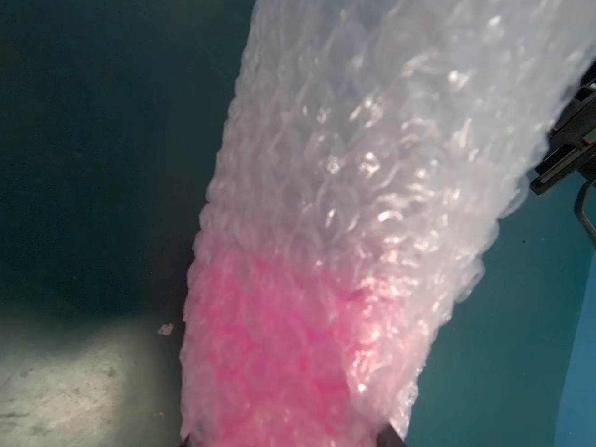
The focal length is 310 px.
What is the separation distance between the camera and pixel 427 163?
58 millimetres

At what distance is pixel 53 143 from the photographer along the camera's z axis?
4.07 inches

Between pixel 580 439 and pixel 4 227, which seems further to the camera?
pixel 580 439

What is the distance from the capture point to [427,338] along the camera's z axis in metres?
0.079

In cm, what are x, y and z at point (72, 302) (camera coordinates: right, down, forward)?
(-8.4, 2.8, 11.2)

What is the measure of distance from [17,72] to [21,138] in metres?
0.019

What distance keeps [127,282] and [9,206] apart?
0.044m

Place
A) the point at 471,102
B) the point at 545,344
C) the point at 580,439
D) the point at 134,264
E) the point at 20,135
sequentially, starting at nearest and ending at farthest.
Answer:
1. the point at 471,102
2. the point at 20,135
3. the point at 134,264
4. the point at 545,344
5. the point at 580,439

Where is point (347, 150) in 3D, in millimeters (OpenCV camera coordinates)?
(9, -13, 59)

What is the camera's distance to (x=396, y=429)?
82 mm

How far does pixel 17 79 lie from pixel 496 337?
1.313 ft

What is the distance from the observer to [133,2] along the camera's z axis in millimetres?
111

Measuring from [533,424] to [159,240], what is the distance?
55.6 centimetres

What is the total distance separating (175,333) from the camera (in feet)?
0.439

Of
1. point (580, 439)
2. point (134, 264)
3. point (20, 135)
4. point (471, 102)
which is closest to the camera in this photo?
point (471, 102)

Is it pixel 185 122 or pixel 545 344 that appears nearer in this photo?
pixel 185 122

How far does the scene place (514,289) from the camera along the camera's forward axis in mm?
326

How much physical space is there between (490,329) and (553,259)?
151 mm

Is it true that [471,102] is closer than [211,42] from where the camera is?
Yes

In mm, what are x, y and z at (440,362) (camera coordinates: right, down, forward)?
(124, 113, 263)

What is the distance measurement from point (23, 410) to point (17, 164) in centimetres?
8.2

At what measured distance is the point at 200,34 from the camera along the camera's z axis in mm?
125

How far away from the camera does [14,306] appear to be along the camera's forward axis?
10.3 cm
